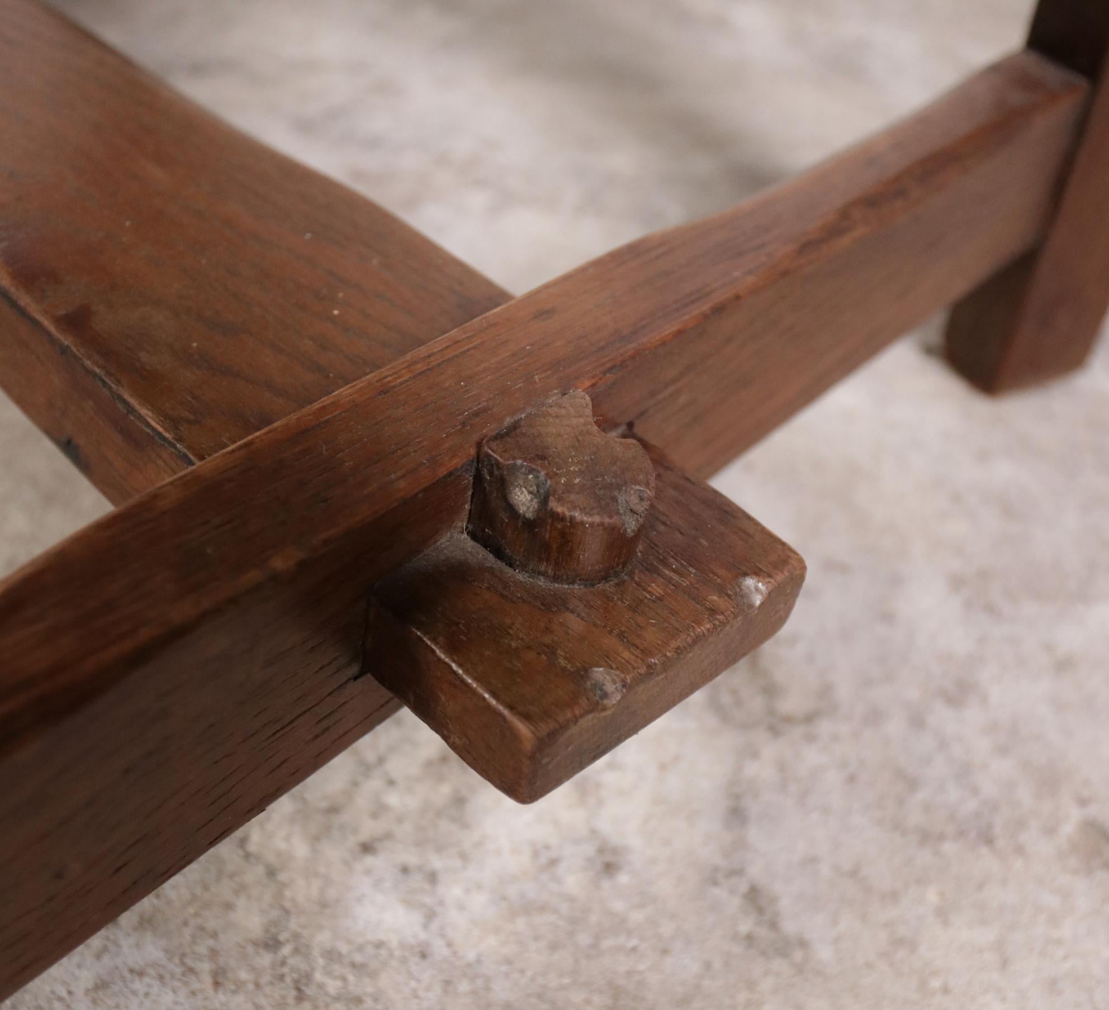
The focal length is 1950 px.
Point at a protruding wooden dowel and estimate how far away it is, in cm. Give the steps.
Pixel: (562, 495)
Endpoints: (487, 439), (633, 554)
Size in the image = √((633 − 487)² + (554 − 439)²) = 186 px
Physical size ≈ 3.0 cm
Depth = focal length × physical size / size in the image = 1950 × 3.0 / 186 = 31.5 cm
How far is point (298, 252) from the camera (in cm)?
36.0
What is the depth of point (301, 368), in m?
0.335
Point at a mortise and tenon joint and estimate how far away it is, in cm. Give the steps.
Pixel: (574, 599)
Endpoints: (398, 695), (741, 509)
Size in the image = √((741 − 398)² + (695 − 509)²) = 390 px
Physical size ≈ 6.2 cm
Depth = focal length × physical size / size in the image = 1950 × 6.2 / 390 = 31.0 cm
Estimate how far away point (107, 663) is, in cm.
26.3
